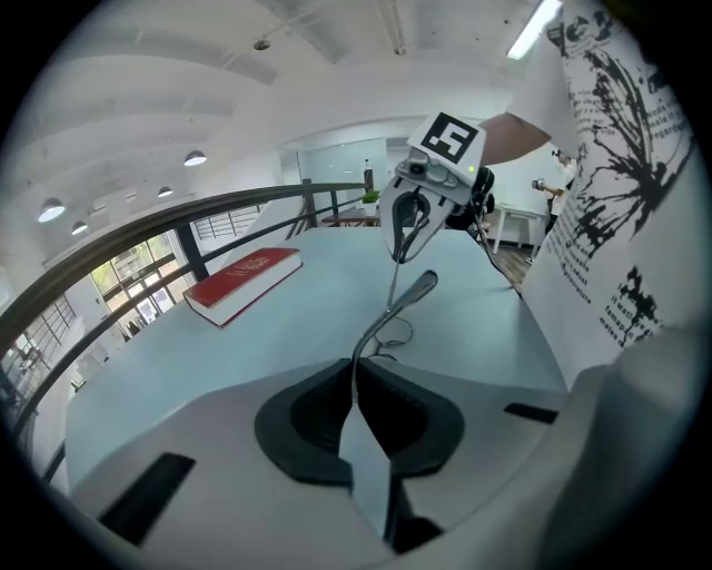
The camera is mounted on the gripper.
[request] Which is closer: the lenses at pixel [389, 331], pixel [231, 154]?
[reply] The nearer one is the lenses at pixel [389, 331].
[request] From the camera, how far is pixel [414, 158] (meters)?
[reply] Approximately 0.168 meters.
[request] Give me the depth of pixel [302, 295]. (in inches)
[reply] Around 13.2 inches.
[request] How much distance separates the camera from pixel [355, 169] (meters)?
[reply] I'd estimate 4.535 meters.
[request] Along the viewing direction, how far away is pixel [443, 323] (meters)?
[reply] Its depth is about 0.233 meters.
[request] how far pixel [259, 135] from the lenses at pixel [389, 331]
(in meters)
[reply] That's roughly 5.389 meters.
